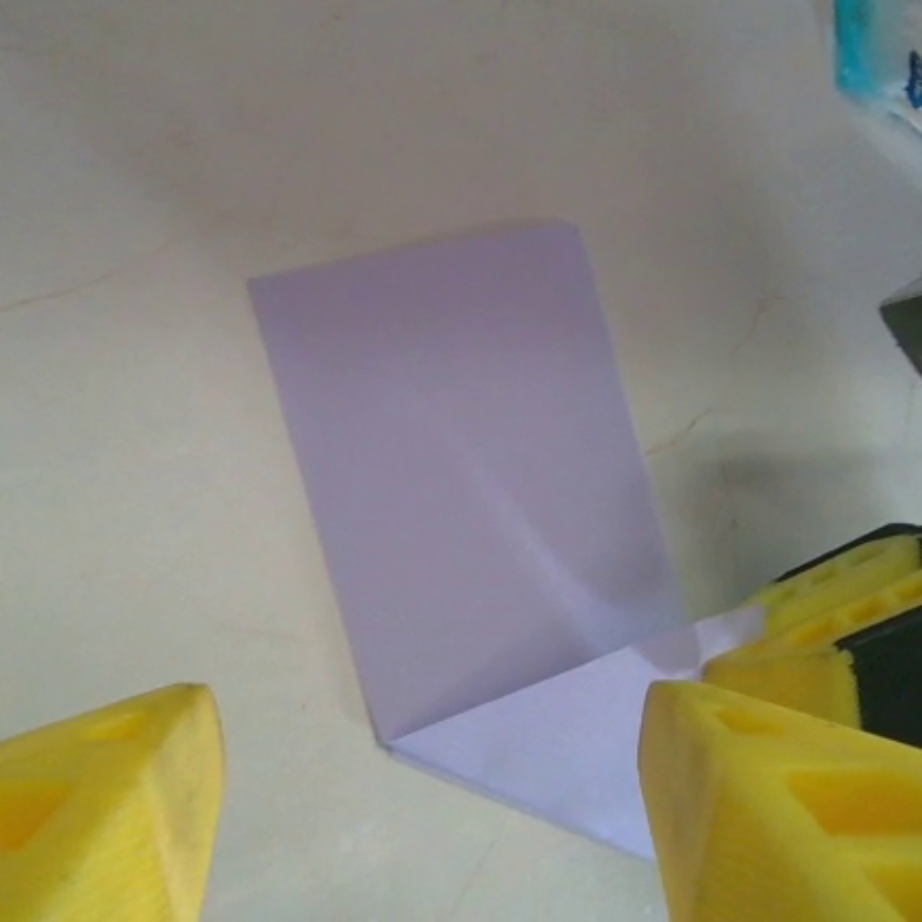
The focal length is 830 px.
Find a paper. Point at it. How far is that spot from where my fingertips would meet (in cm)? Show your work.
Where the fingertips would meet: pixel (430, 725), depth ≈ 9.4 cm
Paper: pixel (450, 385), depth ≈ 19.4 cm
Ahead = object depth − fingertip depth = 19.4 − 9.4 = 10.0 cm
Right of the fingertips ≈ 0.6 cm
Down from the fingertips ≈ -4.2 cm
Straight-line distance = √(ahead² + right² + down²) = √(10.0² + 0.6² + (-4.2)²) = 10.9 cm
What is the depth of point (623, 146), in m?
0.243
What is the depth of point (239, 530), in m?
0.160
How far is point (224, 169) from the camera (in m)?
0.168
